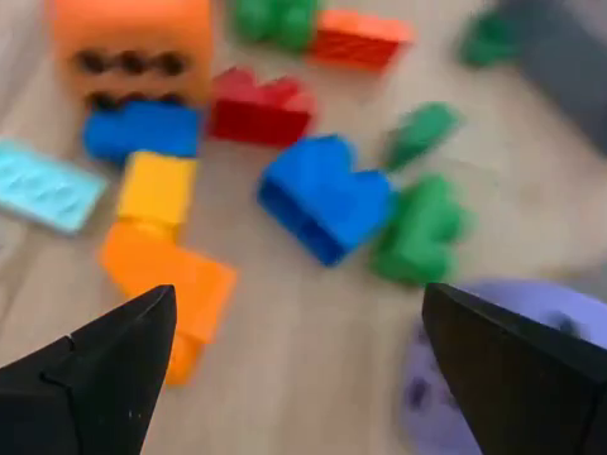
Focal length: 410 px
Which one, the orange block at (362,39) or the yellow block at (159,176), is not the leftmost of the two? the orange block
To shove the yellow block at (159,176) toward the middle of the image, which side of it do you press on, left or right? left
